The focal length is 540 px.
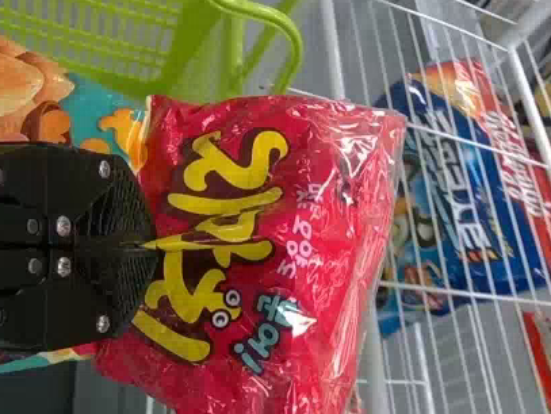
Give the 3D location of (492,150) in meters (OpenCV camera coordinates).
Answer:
(0.222, -0.058, 0.532)

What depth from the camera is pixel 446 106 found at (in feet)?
1.829

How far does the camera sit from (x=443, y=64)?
0.584 metres

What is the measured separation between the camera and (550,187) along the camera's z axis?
0.520 metres

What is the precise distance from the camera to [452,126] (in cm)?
54.6

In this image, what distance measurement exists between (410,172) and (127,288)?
44.9 centimetres

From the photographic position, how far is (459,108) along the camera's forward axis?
0.555 m

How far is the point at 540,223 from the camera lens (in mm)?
501

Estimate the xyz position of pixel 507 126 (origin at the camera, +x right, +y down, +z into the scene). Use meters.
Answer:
(0.245, -0.086, 0.548)

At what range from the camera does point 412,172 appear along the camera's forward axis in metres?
0.565

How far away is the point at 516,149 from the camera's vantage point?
0.537 m

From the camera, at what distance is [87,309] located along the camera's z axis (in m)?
0.147

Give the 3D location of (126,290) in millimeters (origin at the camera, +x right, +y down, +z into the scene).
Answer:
(-44, 25, 164)
